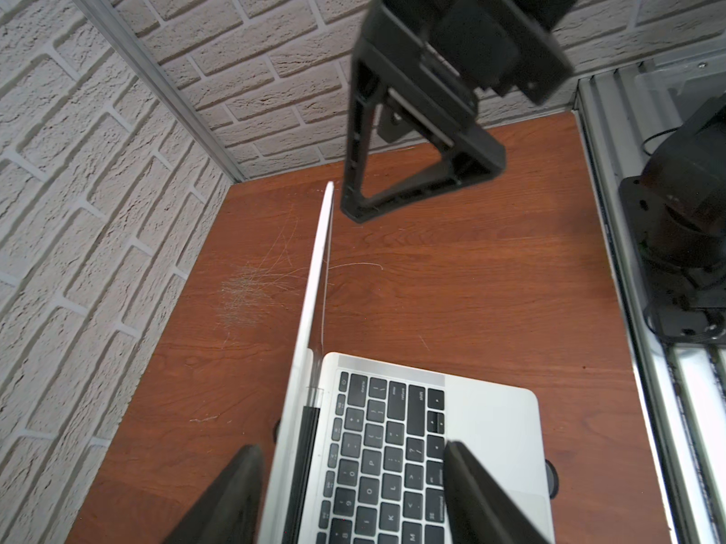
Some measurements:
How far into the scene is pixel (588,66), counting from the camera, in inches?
19.1

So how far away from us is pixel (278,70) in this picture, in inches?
22.0

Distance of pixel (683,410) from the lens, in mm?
272

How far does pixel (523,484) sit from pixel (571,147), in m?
0.410

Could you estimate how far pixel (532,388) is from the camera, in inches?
12.3

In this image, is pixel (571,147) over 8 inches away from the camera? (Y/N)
Y

